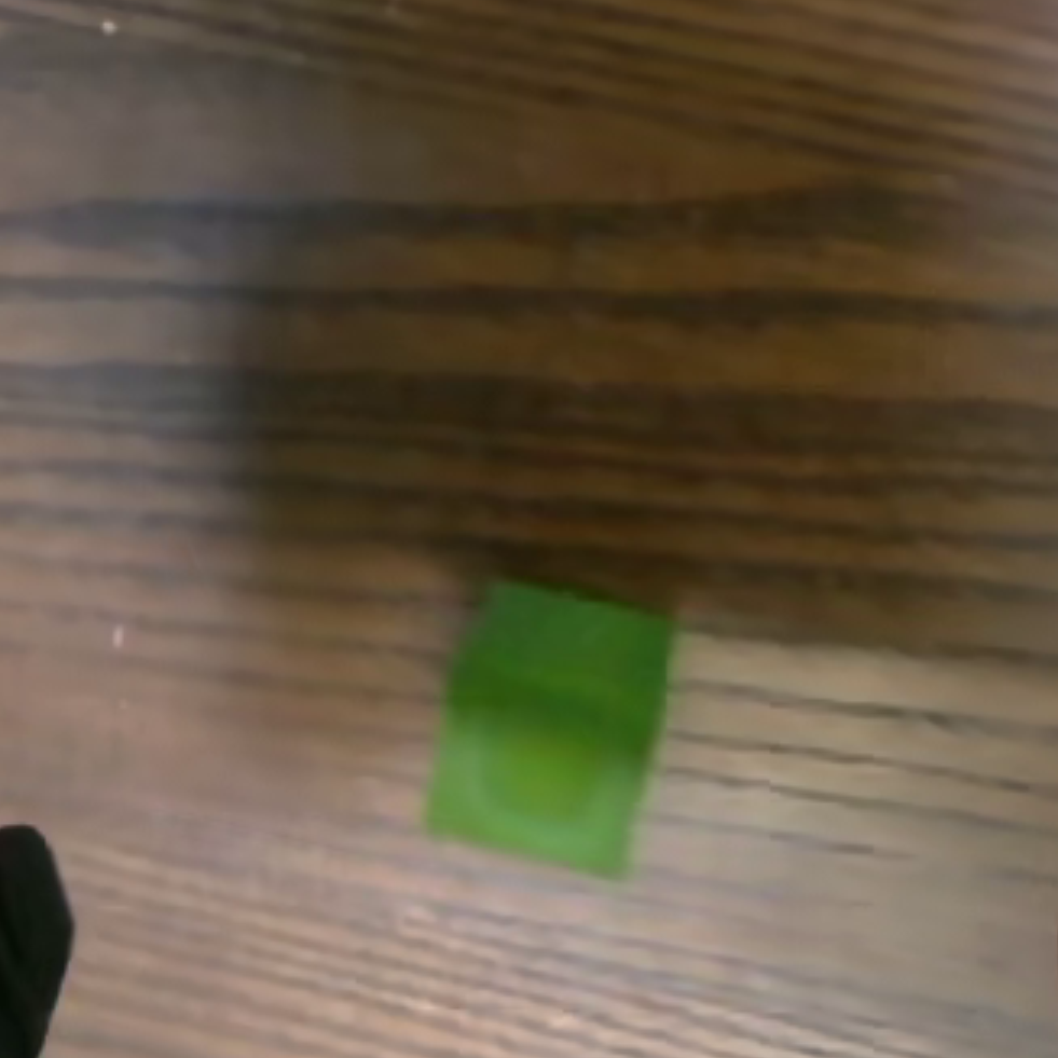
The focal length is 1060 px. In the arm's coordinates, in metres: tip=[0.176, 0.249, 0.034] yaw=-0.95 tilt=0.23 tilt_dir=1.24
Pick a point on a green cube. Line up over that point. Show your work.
Green cube: at (554, 726)
Spot straight below the gripper: (593, 767)
Offset right in the picture ~ -0.004 m
Offset up in the picture ~ 0.004 m
Picture right, in the arm's axes = (cos(yaw), sin(yaw)) = (cos(-0.95), sin(-0.95)) = (0.582, -0.813)
Picture up, in the arm's axes = (-sin(yaw), cos(yaw)) = (0.813, 0.582)
Move = offset right * picture right + offset up * picture up = -0.004 * (0.582, -0.813) + 0.004 * (0.813, 0.582) = (0.001, 0.006) m
Goal = tip + move = (0.176, 0.249) + (0.001, 0.006) = (0.177, 0.255) m
Length of the move = sqrt(0.001**2 + 0.006**2) = 0.006 m
Lined up before moving (within 0.02 m)? 0.006 < 0.02, so yes
